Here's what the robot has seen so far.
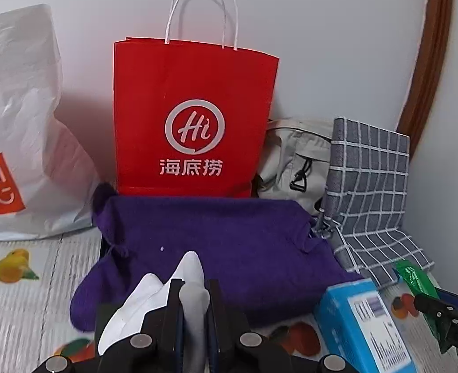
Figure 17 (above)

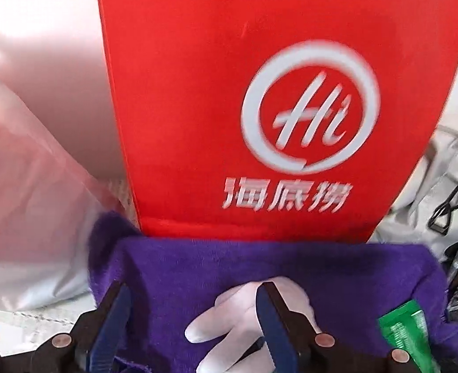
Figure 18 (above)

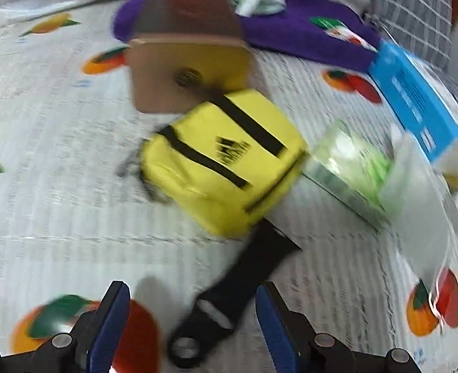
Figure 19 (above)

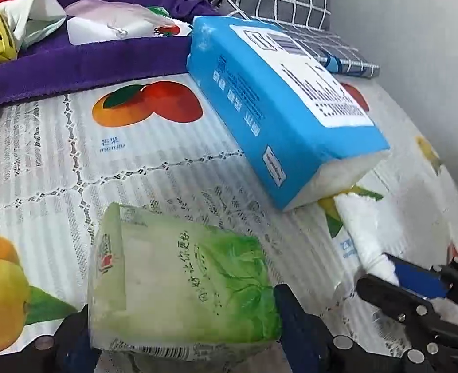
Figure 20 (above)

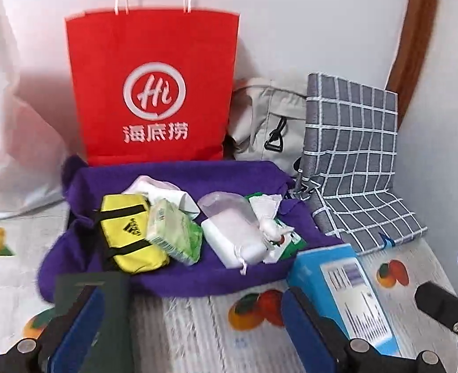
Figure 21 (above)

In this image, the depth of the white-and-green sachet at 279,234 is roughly 36.2 centimeters.
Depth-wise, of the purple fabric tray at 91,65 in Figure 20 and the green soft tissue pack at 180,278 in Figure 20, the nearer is the green soft tissue pack.
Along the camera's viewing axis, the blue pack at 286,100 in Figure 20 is 14.5 centimeters out.
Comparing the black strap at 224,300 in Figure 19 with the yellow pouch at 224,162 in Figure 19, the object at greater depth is the yellow pouch.
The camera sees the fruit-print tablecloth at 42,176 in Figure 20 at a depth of 13.6 centimeters.
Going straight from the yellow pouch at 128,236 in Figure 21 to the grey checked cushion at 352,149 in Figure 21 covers 39.3 centimeters.
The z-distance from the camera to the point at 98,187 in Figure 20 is 14.4 centimeters.
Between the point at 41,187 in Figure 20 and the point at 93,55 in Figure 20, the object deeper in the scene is the point at 93,55 in Figure 20.
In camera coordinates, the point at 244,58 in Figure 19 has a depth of 16.4 centimeters.
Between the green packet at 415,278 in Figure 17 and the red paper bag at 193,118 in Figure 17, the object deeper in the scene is the red paper bag.
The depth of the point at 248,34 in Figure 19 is 25.8 centimeters.
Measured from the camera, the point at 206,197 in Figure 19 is 12.2 centimeters away.
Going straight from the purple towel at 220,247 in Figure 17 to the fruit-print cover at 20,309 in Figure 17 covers 29.9 centimeters.
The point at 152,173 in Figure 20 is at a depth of 16.1 centimeters.
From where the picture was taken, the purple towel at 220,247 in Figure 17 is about 40.6 centimeters away.
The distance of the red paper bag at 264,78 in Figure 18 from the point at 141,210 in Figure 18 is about 13.1 centimeters.
